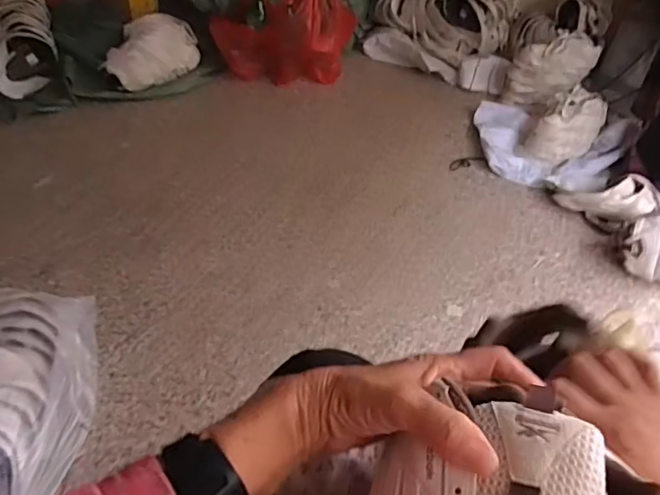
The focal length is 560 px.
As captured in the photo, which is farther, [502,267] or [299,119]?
[299,119]

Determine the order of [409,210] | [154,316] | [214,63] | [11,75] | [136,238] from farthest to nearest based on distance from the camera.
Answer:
[214,63]
[11,75]
[409,210]
[136,238]
[154,316]

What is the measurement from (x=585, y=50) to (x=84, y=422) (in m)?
1.49

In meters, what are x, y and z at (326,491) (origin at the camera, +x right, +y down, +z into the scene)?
(-0.002, 0.172, 0.401)

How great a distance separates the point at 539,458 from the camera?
284 millimetres

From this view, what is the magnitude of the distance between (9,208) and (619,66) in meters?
1.93

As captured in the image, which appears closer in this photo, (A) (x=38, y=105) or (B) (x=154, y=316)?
(B) (x=154, y=316)

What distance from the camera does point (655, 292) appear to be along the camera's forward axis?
1.17 m

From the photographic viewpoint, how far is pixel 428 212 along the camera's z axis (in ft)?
4.36

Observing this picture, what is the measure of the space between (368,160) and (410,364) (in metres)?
1.16

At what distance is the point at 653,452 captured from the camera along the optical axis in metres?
0.34

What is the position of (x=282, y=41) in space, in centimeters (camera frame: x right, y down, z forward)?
(-13.6, -59.4, 162.8)

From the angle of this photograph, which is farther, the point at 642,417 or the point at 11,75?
the point at 11,75

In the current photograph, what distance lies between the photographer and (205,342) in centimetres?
102.7

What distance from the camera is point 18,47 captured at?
1491mm

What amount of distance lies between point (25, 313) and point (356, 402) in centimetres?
68.9

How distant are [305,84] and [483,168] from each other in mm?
611

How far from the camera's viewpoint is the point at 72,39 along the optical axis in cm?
159.0

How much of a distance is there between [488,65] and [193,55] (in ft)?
2.95

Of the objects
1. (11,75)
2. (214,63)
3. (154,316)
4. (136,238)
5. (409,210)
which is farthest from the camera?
(214,63)

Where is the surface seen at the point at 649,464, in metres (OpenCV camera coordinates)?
(0.195, 0.132, 0.334)

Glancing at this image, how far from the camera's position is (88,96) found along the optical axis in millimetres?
1490

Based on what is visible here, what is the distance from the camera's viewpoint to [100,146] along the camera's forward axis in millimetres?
1384
